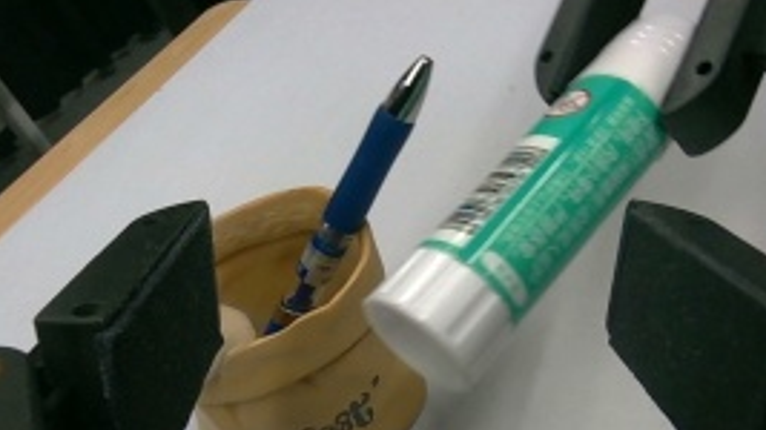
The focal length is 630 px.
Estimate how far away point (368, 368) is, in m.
0.194
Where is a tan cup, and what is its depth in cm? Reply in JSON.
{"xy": [311, 397], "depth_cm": 18.7}
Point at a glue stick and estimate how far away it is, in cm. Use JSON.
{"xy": [446, 308], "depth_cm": 11.3}
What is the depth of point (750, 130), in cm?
27.8
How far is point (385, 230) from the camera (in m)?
0.306
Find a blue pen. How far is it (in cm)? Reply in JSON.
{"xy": [391, 124], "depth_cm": 16.6}
